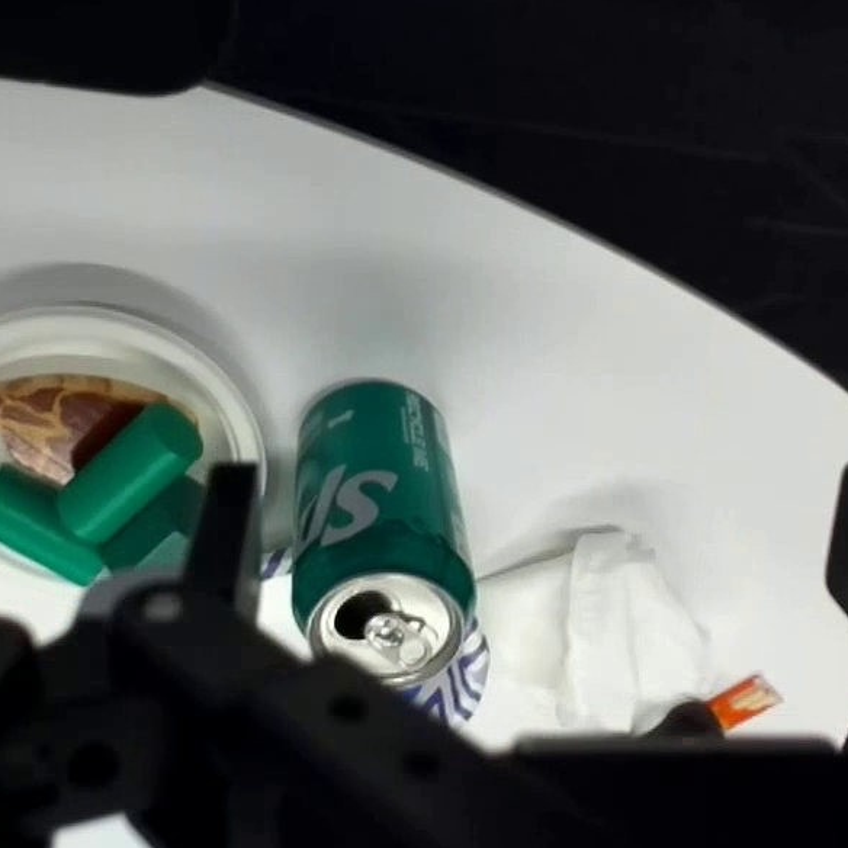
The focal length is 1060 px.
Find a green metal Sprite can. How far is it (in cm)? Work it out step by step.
Pixel: (382, 594)
Endpoints: (296, 532), (463, 532)
Size in pixels = 463 - 296 = 167 px
Physical size ≈ 6.1 cm
Distance from the camera = focal length · physical size / size in pixels = 1060 · 6.1 / 167 = 38.7 cm
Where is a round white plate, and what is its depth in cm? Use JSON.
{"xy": [84, 340], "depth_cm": 43.7}
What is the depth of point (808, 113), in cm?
128.1
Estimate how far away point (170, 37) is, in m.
0.24
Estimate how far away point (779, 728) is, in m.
0.58
